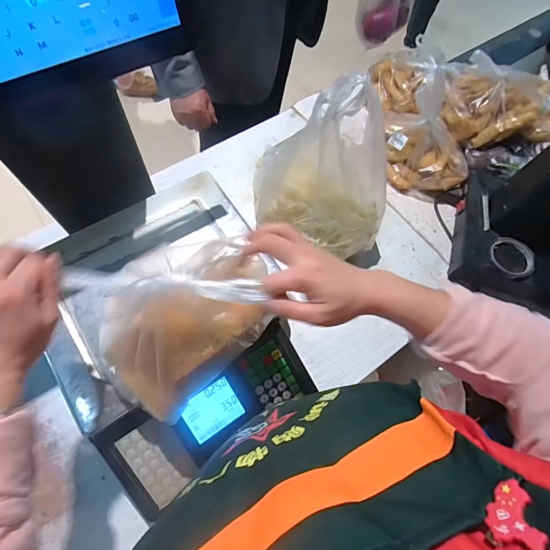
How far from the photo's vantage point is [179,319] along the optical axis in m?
0.38

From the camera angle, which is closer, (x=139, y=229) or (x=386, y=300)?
(x=386, y=300)

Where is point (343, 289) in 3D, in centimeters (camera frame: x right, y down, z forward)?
(6.5, 1.4, 34.3)

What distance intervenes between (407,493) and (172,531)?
0.597 ft

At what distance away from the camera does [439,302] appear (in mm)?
343

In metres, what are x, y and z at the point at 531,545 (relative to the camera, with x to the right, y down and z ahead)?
(0.126, 0.132, 0.175)

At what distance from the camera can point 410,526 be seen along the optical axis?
0.658 feet

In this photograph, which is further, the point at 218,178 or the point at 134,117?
the point at 134,117

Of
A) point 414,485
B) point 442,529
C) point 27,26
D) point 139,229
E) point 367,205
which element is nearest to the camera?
point 442,529

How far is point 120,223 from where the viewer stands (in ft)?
1.92

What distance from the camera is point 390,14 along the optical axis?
1002 millimetres

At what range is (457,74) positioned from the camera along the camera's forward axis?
0.84m

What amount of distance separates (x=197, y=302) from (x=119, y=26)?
295 millimetres

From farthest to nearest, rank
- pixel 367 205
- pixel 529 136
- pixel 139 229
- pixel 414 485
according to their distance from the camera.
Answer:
pixel 529 136, pixel 367 205, pixel 139 229, pixel 414 485

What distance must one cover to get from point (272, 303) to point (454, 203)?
0.63m

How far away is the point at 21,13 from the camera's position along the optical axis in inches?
12.66

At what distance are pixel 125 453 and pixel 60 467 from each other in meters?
0.17

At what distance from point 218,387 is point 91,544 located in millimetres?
296

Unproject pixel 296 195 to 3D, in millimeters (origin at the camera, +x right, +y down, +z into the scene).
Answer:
(42, -152, 687)

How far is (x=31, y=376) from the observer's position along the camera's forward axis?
0.61 m

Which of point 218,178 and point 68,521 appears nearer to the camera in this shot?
point 68,521

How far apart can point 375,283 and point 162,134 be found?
1.90 meters

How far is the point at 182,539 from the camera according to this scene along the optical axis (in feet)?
0.86
